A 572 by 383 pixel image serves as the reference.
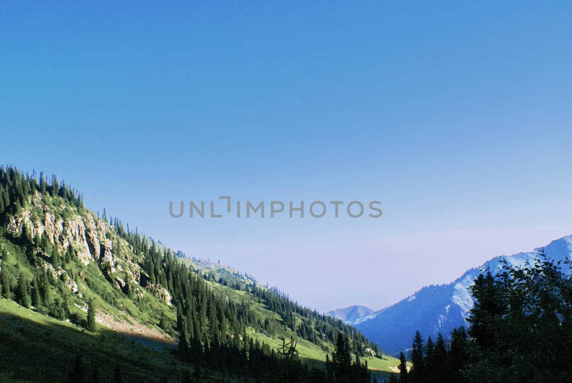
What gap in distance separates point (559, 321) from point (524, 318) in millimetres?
1609

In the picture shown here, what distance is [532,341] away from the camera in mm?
18254

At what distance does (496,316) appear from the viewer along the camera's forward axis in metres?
20.1

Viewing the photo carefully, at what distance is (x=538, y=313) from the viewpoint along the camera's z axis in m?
18.6

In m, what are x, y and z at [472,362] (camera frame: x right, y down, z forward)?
(11.13, 10.30, 22.91)

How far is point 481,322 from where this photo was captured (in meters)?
22.2

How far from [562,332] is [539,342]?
107cm

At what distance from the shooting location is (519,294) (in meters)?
19.9

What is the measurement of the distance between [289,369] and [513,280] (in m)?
15.8

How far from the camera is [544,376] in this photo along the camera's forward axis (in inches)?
668

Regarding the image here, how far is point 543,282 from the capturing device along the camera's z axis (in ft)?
63.5

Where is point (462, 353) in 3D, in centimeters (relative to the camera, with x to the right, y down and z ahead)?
(2300, 2119, 4994)

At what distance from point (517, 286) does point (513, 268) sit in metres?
0.91

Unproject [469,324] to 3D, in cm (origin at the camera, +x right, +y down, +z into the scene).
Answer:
(2228, 1626, 4672)

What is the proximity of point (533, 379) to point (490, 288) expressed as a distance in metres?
5.19

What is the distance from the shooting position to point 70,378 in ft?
219

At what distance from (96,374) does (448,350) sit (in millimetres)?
68720

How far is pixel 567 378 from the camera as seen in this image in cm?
1660
